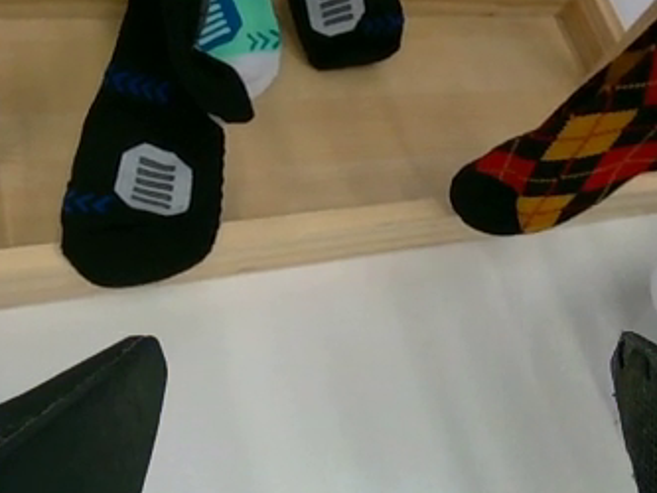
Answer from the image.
Along the gripper's pointing direction, the black sock near (148,170) lies ahead of the fingertips by 25.9 cm.
Compared with the jaws, the black sock near (148,170) is off to the left.
